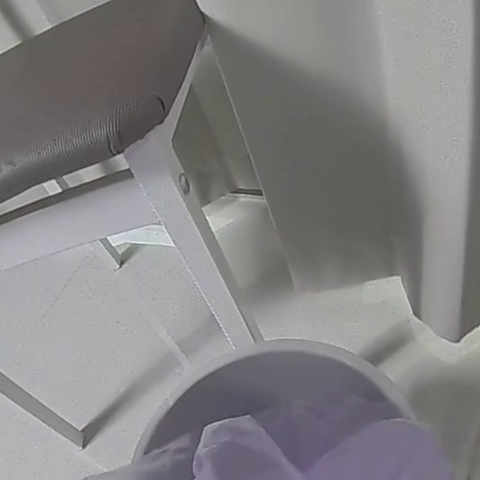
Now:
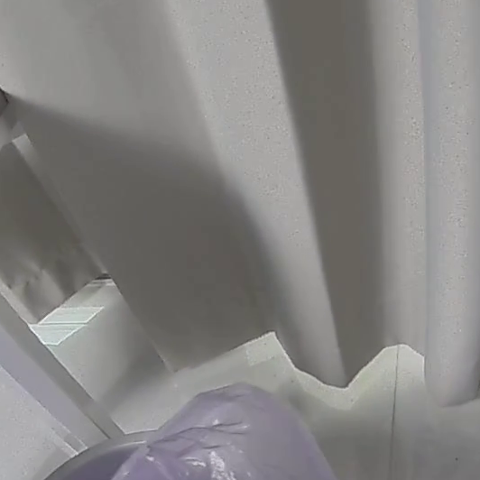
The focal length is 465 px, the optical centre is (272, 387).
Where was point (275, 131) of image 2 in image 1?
[457, 99]
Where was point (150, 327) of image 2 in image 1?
[288, 247]
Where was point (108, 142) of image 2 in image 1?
[291, 75]
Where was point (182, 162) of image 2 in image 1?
[354, 105]
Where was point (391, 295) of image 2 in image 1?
out of view
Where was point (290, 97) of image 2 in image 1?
[478, 74]
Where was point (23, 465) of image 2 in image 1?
[143, 355]
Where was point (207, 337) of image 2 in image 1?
[337, 267]
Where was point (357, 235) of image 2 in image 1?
out of view
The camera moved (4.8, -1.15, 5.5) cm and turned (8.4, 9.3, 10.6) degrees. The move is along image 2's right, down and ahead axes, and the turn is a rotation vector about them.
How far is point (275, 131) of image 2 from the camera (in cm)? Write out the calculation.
Same point in image 1: (457, 99)
Lens distortion: too large to triangulate
Depth by eye ≈ 30.1 cm
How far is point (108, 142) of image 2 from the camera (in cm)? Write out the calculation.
Same point in image 1: (291, 75)
Lens distortion: too large to triangulate
Depth by eye ≈ 37.1 cm
